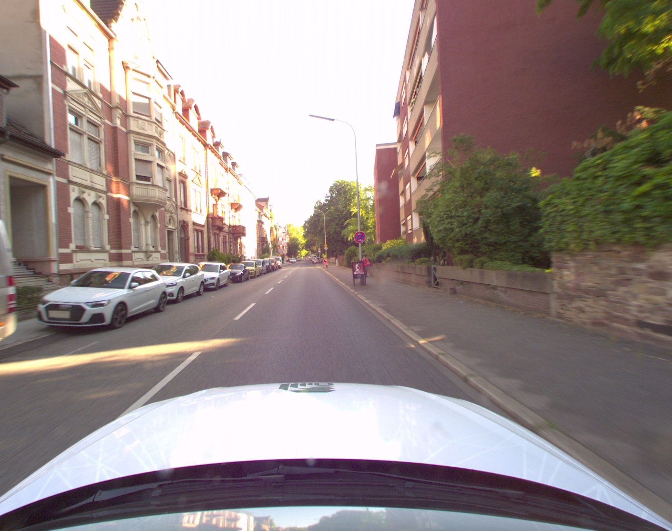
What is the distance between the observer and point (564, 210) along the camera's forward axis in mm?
6517

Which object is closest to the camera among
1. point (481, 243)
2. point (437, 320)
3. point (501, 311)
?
point (437, 320)

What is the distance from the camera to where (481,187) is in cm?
994

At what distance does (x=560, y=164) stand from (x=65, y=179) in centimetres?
2115

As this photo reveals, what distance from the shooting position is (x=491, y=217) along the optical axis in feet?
30.0

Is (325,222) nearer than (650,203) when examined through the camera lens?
No

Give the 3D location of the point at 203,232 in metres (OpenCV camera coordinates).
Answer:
(-13.08, -3.20, 31.32)

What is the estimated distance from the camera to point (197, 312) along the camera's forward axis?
9.57 metres

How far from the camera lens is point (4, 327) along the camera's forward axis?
15.3 ft

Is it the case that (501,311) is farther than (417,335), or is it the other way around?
(501,311)

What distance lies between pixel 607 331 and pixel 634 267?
110 centimetres

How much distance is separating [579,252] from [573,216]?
0.66 metres

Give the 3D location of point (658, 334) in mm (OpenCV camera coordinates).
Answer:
(4452, 933, 5192)

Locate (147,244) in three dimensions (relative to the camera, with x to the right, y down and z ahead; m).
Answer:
(-11.62, -1.30, 19.26)

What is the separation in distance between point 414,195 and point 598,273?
19991 mm

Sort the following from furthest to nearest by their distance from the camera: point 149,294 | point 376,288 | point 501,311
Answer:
1. point 376,288
2. point 149,294
3. point 501,311

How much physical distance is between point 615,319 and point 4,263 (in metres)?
9.65

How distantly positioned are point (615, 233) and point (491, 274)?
12.5ft

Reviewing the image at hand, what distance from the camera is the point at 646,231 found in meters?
5.18

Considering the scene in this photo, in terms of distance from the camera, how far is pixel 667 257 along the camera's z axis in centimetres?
505

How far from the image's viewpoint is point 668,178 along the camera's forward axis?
4.71 meters

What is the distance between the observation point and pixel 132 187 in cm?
1758

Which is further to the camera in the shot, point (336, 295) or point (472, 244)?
point (336, 295)
